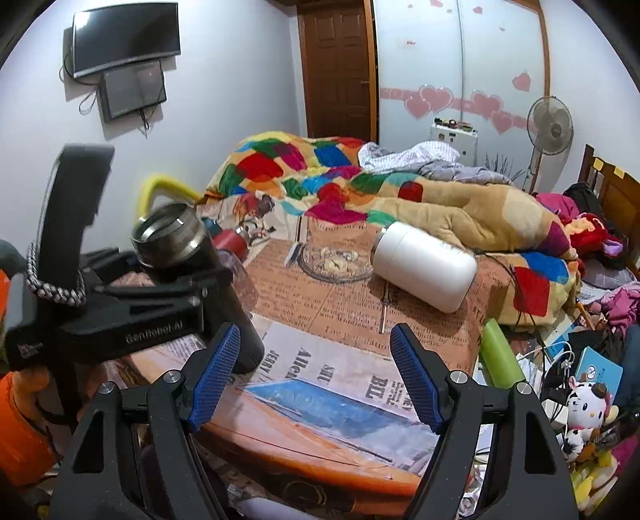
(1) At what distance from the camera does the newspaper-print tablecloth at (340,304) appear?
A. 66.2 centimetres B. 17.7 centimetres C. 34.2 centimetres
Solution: C
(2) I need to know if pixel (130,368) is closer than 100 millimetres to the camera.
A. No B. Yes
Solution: A
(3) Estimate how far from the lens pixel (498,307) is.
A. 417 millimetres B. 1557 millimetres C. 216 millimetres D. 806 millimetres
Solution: A
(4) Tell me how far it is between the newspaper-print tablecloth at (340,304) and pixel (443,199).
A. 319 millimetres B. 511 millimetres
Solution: B
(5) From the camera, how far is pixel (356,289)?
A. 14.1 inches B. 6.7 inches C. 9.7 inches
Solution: A
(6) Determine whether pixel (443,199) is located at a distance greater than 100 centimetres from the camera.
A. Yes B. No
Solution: B
